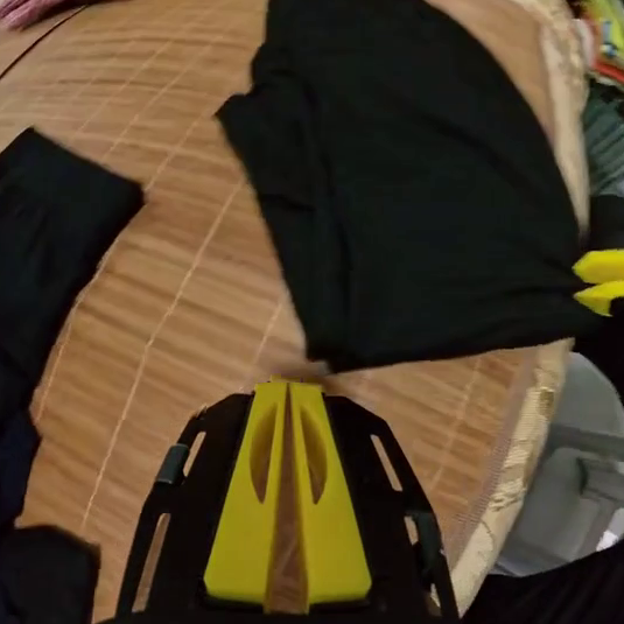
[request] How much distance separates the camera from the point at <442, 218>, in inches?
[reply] 8.9 in
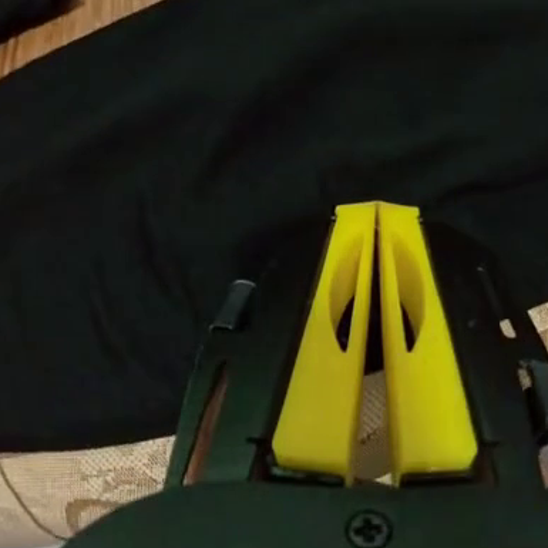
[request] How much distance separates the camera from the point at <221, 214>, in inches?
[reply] 6.8 in
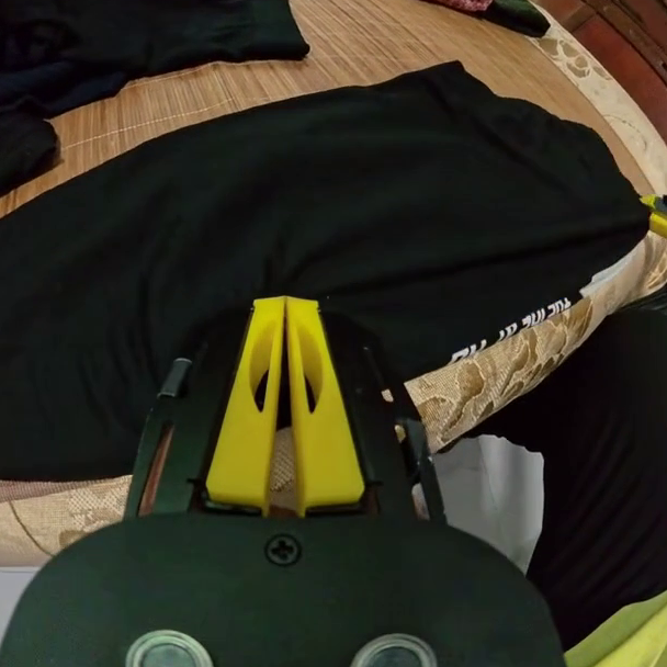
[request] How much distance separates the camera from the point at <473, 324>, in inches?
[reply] 8.1 in
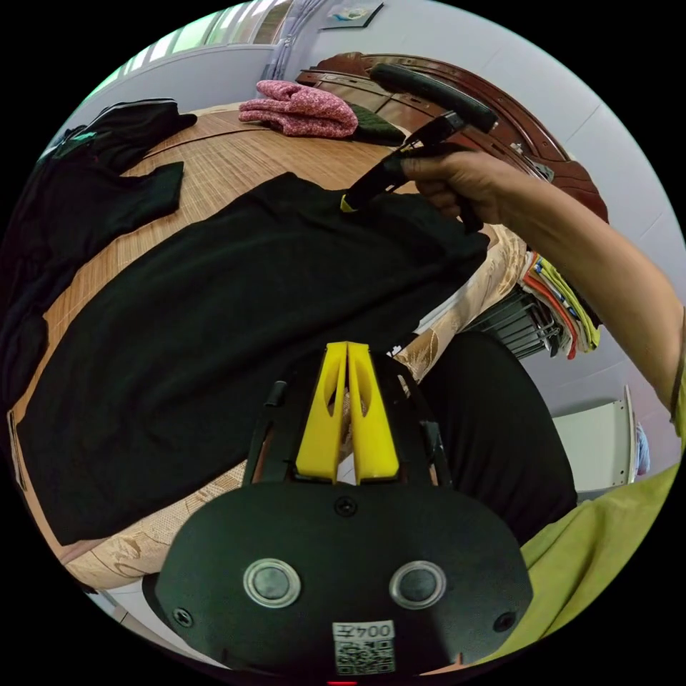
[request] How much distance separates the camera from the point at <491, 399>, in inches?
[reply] 8.4 in
